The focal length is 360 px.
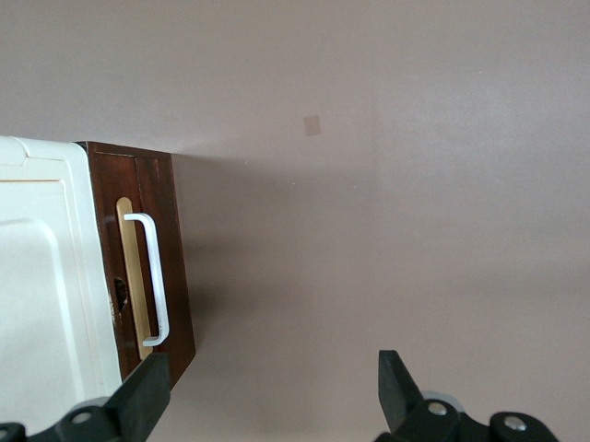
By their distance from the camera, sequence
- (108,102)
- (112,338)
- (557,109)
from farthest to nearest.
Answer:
(108,102)
(557,109)
(112,338)

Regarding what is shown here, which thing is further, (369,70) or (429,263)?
(429,263)

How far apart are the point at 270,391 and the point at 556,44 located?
27.58 inches

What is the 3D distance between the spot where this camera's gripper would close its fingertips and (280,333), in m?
0.464

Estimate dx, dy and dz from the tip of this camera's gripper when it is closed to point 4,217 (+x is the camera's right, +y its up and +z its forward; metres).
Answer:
(-0.218, 0.059, 0.115)

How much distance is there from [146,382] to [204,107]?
1.648 feet

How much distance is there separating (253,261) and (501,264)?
0.398 metres

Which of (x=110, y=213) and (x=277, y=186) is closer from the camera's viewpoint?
(x=110, y=213)

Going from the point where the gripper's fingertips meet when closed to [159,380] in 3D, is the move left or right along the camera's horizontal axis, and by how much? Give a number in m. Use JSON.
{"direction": "left", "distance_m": 0.041}

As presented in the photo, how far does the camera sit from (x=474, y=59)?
51.7 centimetres

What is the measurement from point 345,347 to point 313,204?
24.9 centimetres

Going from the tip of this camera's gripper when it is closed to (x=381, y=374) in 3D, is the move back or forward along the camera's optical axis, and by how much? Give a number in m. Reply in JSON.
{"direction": "back", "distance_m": 0.022}

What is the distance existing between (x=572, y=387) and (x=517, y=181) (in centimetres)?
35.7

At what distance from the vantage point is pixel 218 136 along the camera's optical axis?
562 mm

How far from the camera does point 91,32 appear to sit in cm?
54.9

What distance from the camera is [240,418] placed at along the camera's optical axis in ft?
2.104

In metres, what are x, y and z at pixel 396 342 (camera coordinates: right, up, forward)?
(0.166, -0.194, 0.597)

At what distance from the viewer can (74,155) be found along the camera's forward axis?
35.9cm

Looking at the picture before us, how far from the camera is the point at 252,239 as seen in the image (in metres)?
0.585

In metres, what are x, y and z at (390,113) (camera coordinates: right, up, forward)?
(0.140, 0.169, 0.538)

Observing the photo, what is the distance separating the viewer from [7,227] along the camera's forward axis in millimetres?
281

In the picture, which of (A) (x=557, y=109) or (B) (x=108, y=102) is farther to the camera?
(B) (x=108, y=102)

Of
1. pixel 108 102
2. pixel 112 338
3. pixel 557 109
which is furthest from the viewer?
pixel 108 102

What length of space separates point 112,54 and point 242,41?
0.675 ft

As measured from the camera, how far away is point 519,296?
56.9cm

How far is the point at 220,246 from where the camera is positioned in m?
0.591

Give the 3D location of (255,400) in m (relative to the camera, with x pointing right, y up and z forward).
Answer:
(-0.074, -0.310, 0.633)
